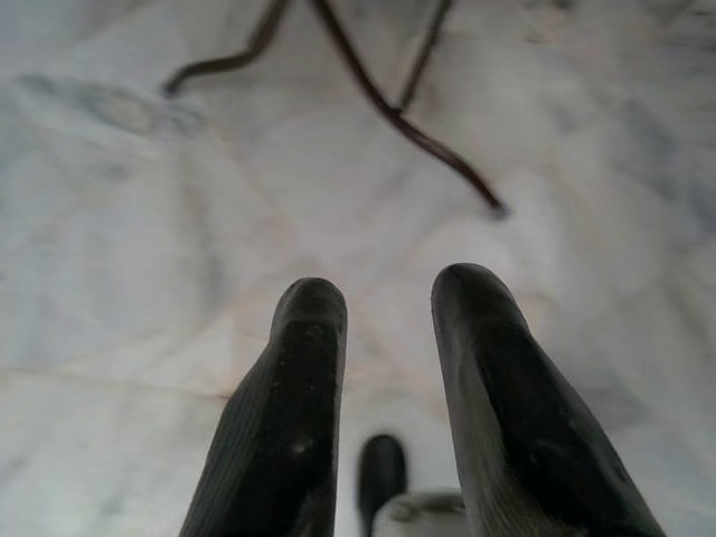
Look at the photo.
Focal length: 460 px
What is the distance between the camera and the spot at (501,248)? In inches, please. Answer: 29.3 inches
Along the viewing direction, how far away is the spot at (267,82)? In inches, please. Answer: 32.8 inches
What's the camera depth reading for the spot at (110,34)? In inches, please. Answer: 34.1 inches
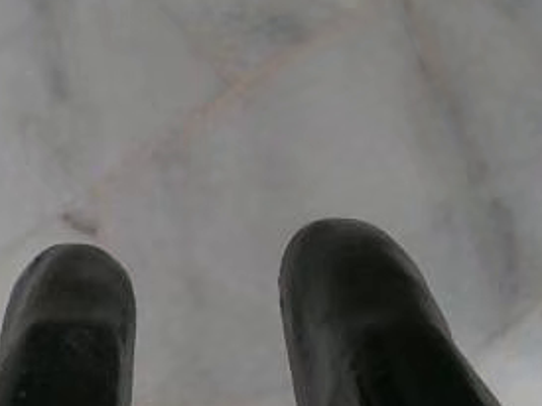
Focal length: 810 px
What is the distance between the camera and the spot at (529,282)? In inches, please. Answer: 28.0 inches
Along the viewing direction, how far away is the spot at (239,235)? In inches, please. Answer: 26.4 inches
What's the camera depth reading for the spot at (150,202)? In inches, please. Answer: 26.2 inches
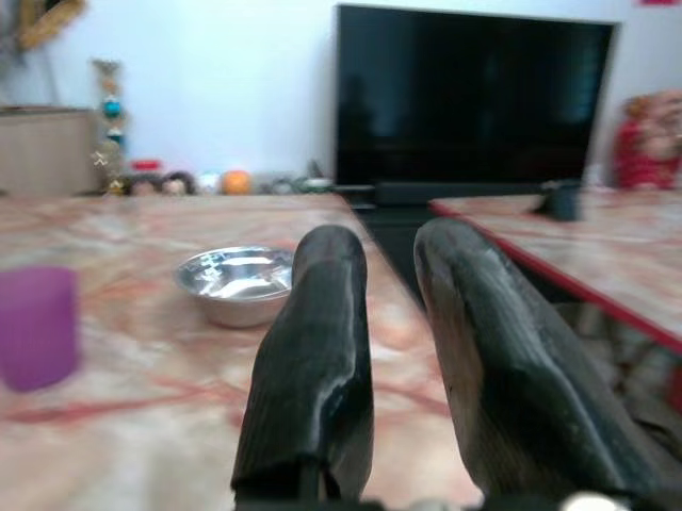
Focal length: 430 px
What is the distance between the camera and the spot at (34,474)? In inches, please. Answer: 9.7 inches
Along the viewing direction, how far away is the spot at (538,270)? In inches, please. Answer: 24.0 inches
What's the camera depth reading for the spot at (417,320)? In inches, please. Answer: 17.0 inches
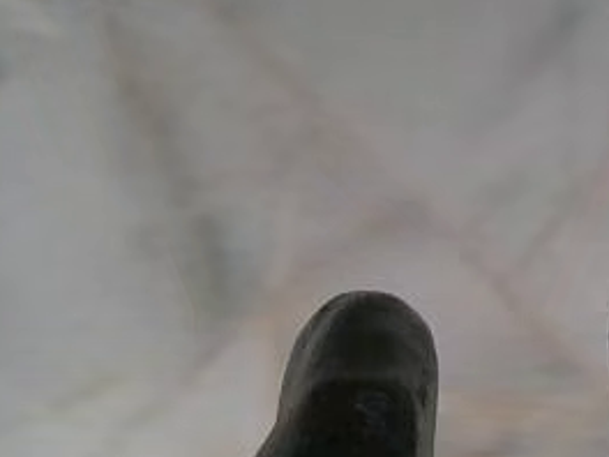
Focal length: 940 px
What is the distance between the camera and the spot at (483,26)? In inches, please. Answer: 31.0 inches
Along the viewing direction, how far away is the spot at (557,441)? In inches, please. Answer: 24.8 inches
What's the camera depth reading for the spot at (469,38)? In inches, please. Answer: 30.9 inches
